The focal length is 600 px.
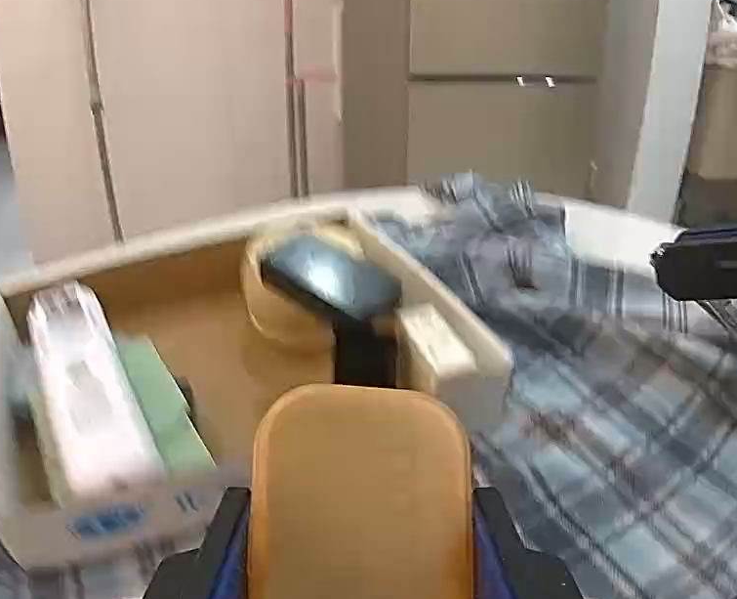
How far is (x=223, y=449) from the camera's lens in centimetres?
27.6

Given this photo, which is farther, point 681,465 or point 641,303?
point 641,303

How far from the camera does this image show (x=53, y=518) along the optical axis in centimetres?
19.4

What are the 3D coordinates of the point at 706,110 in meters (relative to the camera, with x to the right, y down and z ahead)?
(1.086, -0.629, 1.655)

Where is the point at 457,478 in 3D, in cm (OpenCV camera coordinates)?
(1.7, 3.3, 10.8)

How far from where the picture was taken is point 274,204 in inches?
68.52

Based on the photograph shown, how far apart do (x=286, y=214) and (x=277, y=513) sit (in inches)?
17.70

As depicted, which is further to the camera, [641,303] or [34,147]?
[34,147]

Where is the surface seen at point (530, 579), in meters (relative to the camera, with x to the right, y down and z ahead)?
(0.024, 0.041, 0.080)

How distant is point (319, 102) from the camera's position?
1651 mm

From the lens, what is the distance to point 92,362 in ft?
0.83

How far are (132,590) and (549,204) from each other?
408 mm

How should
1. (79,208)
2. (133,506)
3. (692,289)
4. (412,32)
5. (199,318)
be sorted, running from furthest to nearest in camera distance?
(79,208), (412,32), (199,318), (133,506), (692,289)

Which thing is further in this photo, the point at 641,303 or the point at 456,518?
the point at 641,303

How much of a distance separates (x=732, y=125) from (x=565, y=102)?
779 mm

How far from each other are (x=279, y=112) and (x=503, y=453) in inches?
59.18

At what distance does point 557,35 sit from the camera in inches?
49.71

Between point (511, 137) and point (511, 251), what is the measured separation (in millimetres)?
1065

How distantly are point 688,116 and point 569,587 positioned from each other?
6.320 feet

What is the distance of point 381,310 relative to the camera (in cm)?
28.8

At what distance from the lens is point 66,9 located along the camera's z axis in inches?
50.11

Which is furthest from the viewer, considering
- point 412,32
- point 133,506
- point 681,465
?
point 412,32

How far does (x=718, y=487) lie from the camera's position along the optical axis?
25.5cm
